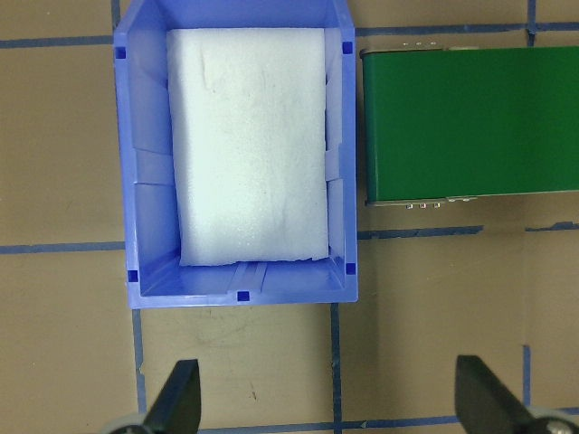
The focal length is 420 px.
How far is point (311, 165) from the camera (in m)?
0.47
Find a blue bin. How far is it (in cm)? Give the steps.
Pixel: (157, 284)
Opposite edges: (120, 154), (354, 152)
Size in the image = √((354 − 120)² + (154 − 152)²) = 234 px
True size ≈ 20.2 cm
Distance from the camera = focal length × true size ÷ size in the image = 420 × 20.2 ÷ 234 = 36.3 cm
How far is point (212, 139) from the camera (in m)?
0.46
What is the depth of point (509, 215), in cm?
51.3
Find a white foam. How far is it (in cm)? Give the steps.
Pixel: (248, 86)
Opposite edges: (245, 29), (249, 259)
Size in the image = √((249 − 245)² + (259 − 29)²) = 230 px
True size ≈ 25.4 cm
Distance from the camera = focal length × true size ÷ size in the image = 420 × 25.4 ÷ 230 = 46.4 cm
